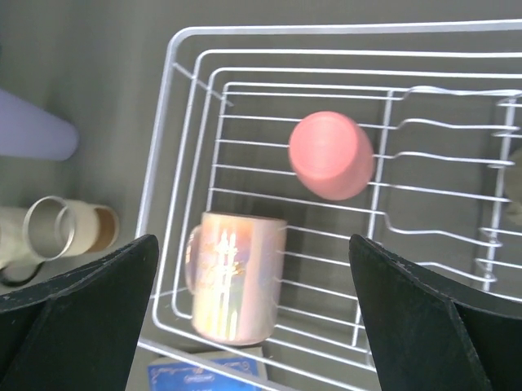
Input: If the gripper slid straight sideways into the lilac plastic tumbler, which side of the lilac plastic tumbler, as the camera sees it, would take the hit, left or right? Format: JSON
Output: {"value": "right"}
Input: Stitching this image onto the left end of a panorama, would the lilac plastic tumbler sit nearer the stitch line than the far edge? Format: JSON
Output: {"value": "no"}
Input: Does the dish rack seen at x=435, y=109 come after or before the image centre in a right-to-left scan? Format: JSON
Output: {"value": "before"}
